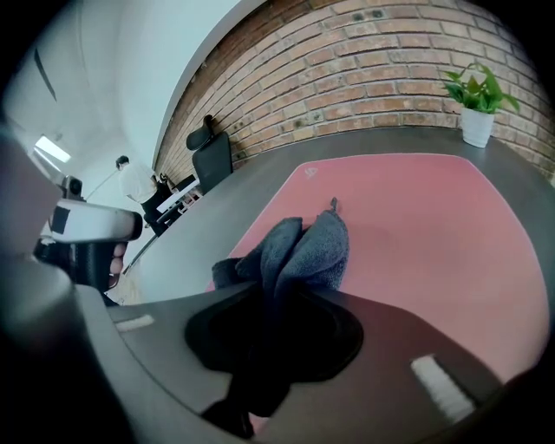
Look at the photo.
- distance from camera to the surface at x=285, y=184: 28cm
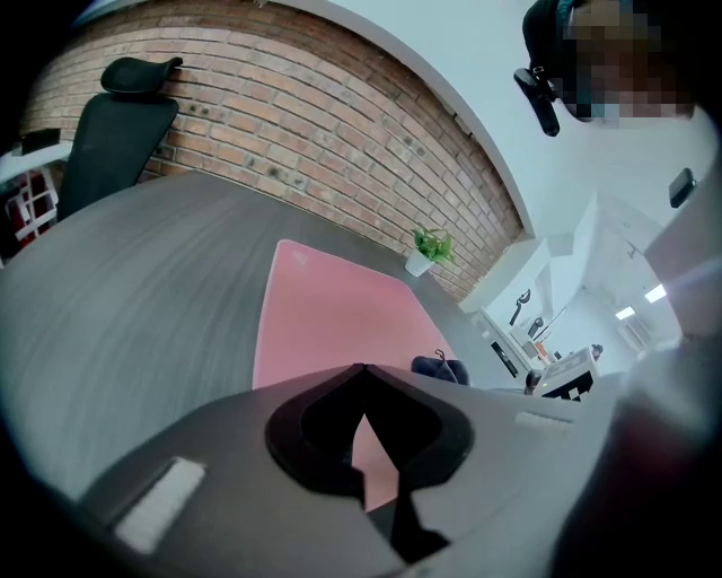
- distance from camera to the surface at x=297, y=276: 29cm
